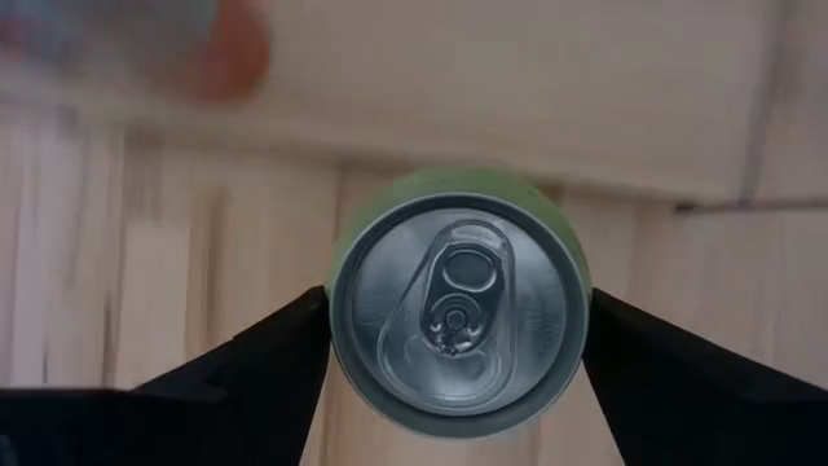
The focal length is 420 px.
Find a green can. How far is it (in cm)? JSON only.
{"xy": [415, 338], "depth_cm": 8.7}
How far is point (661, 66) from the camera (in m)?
0.212
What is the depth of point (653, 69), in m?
0.212
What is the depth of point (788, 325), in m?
0.248
